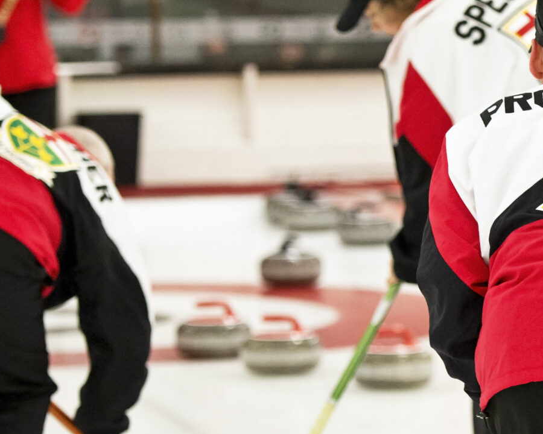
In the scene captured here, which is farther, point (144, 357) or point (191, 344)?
point (191, 344)

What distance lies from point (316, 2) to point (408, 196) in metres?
21.4

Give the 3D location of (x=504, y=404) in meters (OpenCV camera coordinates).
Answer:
(0.27, 0.22, 4.05)

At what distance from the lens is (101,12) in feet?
89.6

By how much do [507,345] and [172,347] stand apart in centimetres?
840

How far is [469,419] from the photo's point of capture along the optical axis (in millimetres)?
10048

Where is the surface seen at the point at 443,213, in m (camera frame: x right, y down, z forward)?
(0.22, 0.00, 4.32)

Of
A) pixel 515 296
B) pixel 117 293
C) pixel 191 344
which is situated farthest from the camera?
pixel 191 344

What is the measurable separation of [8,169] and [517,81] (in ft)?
3.24

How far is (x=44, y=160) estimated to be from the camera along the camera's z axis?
621 centimetres

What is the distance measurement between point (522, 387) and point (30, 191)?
7.53 ft

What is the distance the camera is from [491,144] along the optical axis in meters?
4.15

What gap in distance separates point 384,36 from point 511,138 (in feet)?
75.6

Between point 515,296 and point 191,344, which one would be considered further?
point 191,344

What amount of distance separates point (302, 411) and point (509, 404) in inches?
239

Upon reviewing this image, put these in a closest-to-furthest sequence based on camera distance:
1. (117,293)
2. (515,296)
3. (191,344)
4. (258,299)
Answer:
(515,296) → (117,293) → (191,344) → (258,299)

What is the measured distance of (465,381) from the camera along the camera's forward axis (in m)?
4.53

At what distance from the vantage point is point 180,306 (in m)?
14.2

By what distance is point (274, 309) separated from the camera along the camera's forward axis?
13964 mm

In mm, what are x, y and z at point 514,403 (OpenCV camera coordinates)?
(285, 218, 4025)

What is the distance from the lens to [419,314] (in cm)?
1347

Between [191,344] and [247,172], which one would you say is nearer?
[191,344]

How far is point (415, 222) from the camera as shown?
255 inches
